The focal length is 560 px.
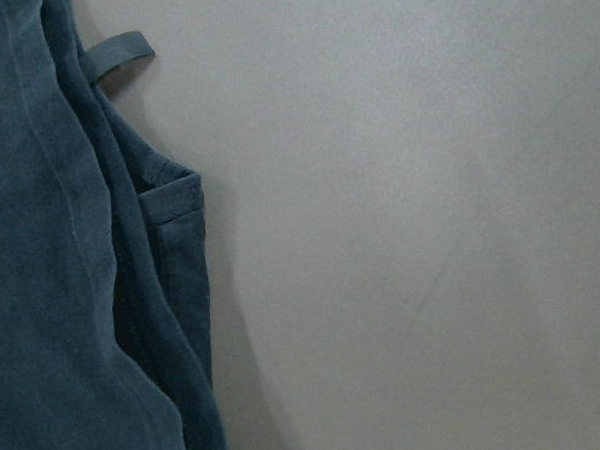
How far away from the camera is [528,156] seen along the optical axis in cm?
23.5

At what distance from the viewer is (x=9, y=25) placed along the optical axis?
26.7 cm

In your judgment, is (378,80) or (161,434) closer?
(161,434)

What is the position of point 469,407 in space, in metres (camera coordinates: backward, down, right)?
(-0.221, 0.072, 0.066)

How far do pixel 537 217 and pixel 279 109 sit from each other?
4.68 inches

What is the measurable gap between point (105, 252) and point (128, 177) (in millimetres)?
35

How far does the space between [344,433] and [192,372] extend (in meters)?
0.066

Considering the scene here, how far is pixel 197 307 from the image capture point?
0.772 feet

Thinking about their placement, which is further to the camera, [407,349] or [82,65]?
[82,65]

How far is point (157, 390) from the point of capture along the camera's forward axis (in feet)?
0.703

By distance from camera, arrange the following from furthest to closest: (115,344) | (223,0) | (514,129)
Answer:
(223,0) > (514,129) > (115,344)

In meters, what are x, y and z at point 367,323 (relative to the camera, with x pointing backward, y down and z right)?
(-0.231, 0.041, 0.028)

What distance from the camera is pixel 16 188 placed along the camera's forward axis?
25.0cm

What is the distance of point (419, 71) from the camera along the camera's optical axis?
247 mm

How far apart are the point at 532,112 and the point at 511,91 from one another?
0.043 ft

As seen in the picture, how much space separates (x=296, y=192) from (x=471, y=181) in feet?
0.242

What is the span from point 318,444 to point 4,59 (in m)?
0.228

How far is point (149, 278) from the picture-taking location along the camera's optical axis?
228 mm

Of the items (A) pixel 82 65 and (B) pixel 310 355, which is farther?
(A) pixel 82 65

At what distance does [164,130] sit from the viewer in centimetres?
25.7

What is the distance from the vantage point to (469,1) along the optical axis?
250 mm

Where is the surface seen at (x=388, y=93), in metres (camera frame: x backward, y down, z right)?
(-0.247, -0.058, 0.039)

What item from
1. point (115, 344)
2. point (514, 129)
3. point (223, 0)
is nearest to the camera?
point (115, 344)
